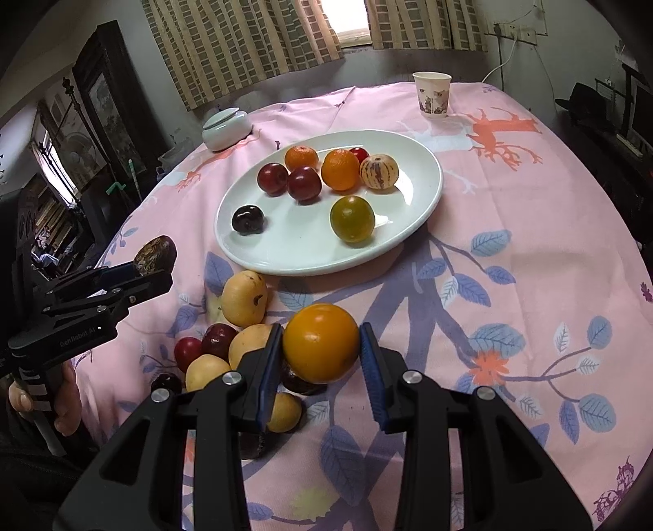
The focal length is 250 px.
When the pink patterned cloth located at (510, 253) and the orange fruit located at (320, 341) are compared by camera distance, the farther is the pink patterned cloth.
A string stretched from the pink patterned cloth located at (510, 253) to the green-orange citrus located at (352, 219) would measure 0.14 metres.
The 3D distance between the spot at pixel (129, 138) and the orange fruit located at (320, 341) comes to 1.87 metres.
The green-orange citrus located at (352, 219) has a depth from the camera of 0.20 metres.
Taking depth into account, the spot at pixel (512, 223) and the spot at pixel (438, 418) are 0.21 metres apart.
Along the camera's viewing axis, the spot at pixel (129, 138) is 1.13 metres out.
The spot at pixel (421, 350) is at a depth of 0.15 metres.
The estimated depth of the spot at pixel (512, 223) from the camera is 0.18 metres.
